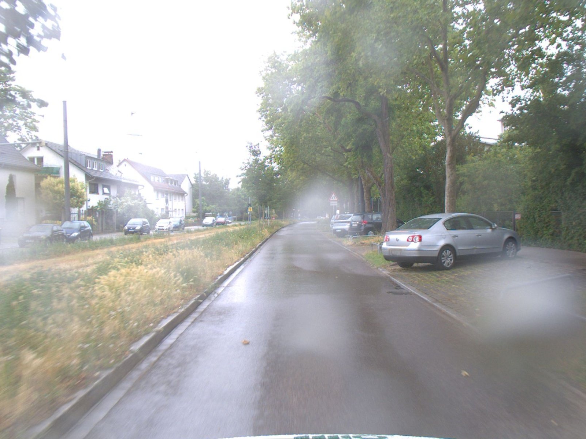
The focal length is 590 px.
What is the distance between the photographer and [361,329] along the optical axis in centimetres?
824

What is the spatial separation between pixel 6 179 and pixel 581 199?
2096 inches

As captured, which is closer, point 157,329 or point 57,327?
point 57,327

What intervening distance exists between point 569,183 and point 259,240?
17600 mm

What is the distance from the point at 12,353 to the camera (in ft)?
18.0

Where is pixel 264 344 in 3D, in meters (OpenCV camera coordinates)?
(-0.35, 1.46, 7.30)

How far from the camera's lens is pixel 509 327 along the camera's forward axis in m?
7.68

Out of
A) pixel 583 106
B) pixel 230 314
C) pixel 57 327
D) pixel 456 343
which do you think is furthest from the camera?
pixel 583 106

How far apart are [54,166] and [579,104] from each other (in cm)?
6377

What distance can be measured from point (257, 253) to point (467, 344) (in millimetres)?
17971

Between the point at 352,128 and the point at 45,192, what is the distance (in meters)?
35.0

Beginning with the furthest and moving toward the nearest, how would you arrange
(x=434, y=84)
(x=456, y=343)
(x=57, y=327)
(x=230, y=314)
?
(x=434, y=84), (x=230, y=314), (x=456, y=343), (x=57, y=327)

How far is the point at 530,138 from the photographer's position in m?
19.9

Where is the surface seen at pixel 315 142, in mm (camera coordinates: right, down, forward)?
(1926, -6233, 49866)

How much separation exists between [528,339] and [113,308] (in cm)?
497

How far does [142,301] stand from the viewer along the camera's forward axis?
316 inches

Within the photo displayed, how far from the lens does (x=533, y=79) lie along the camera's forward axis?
24875 mm

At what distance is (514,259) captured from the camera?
1733 cm

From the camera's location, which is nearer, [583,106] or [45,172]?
[583,106]

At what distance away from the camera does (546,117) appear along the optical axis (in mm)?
18474

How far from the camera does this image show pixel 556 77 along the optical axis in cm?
2031

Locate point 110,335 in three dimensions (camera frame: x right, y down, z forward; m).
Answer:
(-1.99, 1.20, 6.49)
